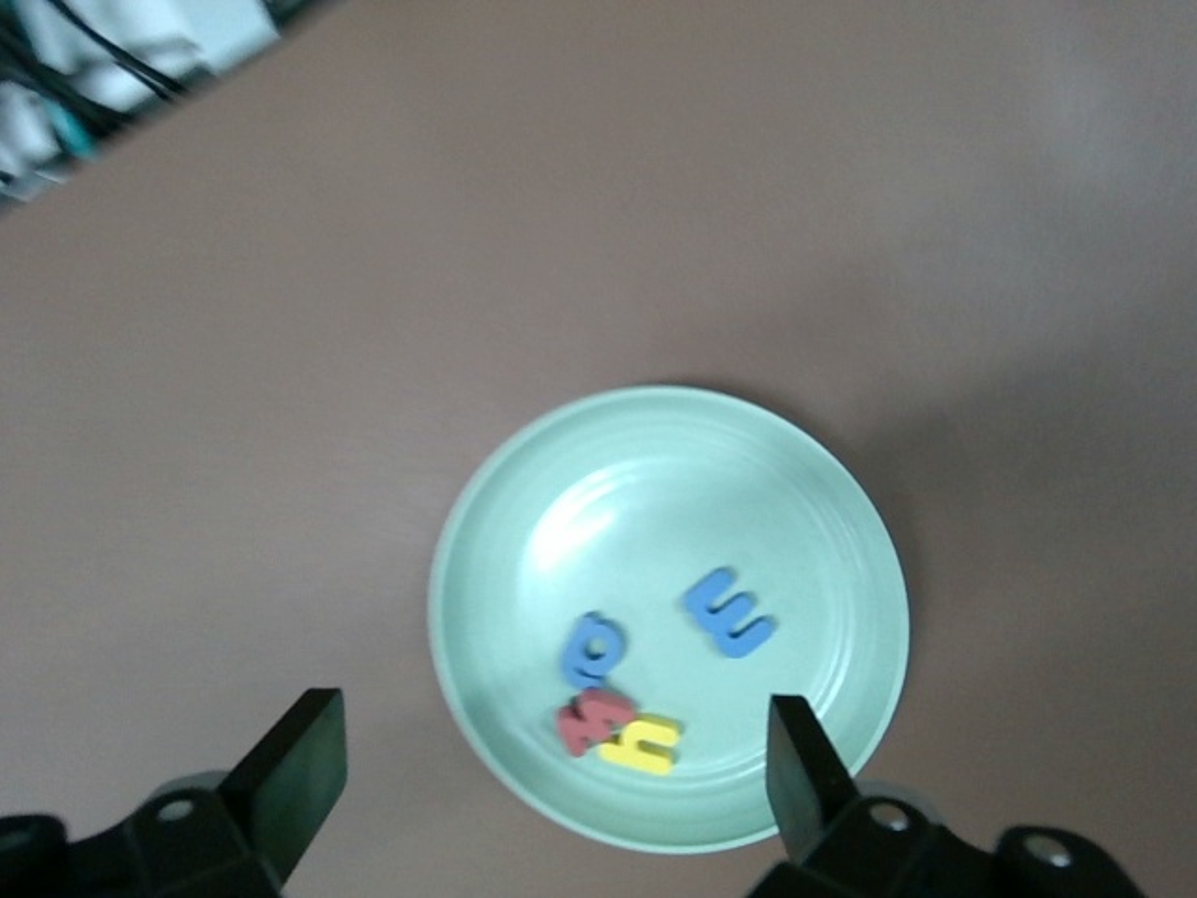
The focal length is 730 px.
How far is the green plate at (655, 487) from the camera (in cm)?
31.2
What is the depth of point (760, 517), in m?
0.313
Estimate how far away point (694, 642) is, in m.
0.323
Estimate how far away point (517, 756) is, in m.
0.324
